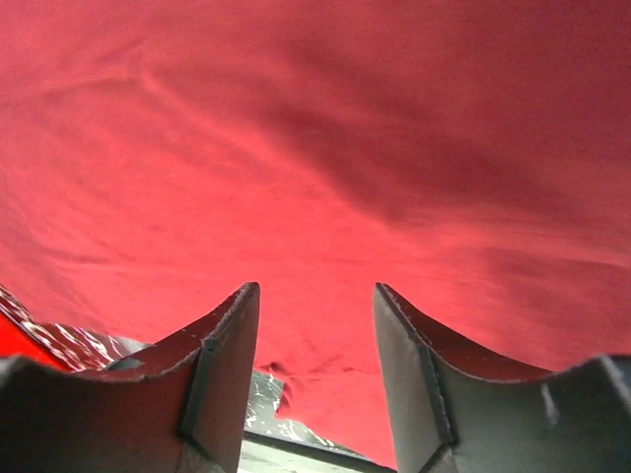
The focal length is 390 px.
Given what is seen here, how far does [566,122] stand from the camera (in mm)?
136

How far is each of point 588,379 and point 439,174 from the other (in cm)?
13.9

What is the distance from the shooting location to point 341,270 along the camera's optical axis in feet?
0.739

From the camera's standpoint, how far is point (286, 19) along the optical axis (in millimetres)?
145

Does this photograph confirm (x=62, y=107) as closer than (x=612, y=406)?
No

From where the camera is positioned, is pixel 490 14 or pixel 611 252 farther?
pixel 611 252

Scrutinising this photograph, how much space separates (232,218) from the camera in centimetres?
22.9

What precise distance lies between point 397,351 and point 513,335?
0.459ft

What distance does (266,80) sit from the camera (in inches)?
6.46

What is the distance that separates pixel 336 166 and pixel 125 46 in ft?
0.368

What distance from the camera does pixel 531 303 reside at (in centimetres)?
19.2

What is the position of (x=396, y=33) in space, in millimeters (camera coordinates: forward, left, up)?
(137, -28, 74)

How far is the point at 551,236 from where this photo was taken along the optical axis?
16.6 cm

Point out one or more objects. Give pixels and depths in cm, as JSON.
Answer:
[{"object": "maroon cloth", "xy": [326, 148], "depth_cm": 17.6}]

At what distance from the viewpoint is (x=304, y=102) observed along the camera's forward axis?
16.5 centimetres

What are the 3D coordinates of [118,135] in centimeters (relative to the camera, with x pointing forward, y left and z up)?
(21.7, 11.4, 6.0)

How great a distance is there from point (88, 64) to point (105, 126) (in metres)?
0.035

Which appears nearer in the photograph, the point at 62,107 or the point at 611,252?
the point at 611,252
